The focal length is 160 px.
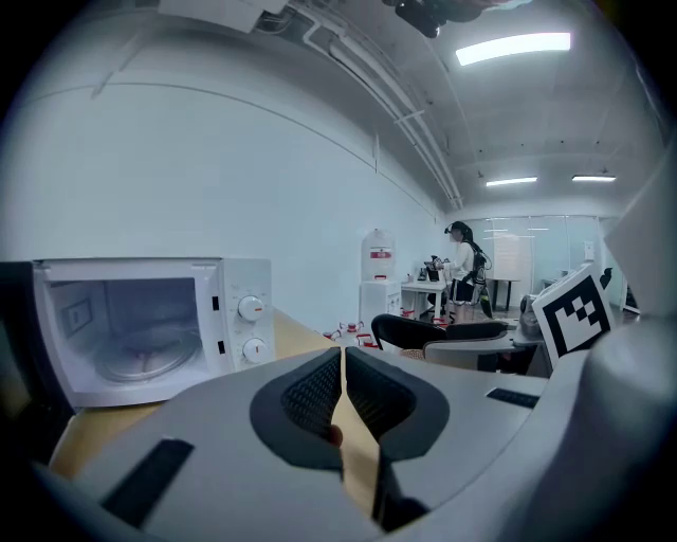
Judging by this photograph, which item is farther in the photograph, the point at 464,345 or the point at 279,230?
the point at 279,230

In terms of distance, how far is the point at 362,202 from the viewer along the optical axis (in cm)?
151.7

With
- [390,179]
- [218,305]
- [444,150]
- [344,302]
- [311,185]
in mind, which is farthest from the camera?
[444,150]

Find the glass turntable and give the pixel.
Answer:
[143, 361]

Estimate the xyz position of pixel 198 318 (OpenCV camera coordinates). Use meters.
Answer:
(-0.224, 0.076, 0.199)

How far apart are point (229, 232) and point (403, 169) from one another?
263.3 cm

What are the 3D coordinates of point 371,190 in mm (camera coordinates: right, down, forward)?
(350, -885, 1631)

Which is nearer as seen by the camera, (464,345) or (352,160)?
(464,345)

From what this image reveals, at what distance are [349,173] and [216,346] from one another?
1600mm

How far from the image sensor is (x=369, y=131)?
63.89 inches

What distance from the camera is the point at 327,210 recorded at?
1.214 meters

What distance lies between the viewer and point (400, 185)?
2125 millimetres

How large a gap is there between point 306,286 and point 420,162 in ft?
12.112

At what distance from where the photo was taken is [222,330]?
0.739ft

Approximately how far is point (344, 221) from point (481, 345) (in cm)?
133.7

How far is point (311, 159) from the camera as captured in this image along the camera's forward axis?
1.084m

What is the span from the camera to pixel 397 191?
2.059m

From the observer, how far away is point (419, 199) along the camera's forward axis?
267.4 centimetres
